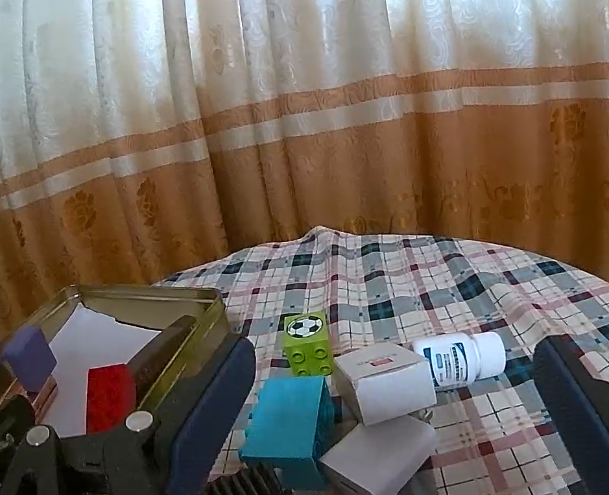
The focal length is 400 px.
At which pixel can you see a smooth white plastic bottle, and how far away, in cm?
[462,359], 21.4 cm

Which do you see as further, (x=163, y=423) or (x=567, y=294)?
(x=567, y=294)

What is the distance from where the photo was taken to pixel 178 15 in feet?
1.771

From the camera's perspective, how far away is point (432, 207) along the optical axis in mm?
635

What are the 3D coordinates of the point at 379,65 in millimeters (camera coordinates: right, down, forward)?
(97, -255, 511)

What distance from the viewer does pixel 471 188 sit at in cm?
63.2

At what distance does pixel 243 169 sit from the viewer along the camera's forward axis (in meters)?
0.631

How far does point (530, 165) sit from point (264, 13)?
0.524 metres

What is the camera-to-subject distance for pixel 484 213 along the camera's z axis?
676 millimetres

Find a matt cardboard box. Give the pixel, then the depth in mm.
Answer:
(384, 383), 182 mm

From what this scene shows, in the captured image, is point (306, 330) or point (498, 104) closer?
point (306, 330)

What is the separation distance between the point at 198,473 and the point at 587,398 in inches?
3.46

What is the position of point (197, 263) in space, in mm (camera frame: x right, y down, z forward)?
(-209, 31, 757)

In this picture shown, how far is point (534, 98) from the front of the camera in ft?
1.859

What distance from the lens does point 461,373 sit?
0.213m

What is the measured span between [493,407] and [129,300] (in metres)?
0.322

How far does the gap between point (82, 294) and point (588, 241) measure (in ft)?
2.742

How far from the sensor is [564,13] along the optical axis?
0.509 meters

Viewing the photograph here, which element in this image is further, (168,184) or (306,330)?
(168,184)

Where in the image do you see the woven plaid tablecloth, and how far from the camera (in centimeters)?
(517,483), 15.2 centimeters
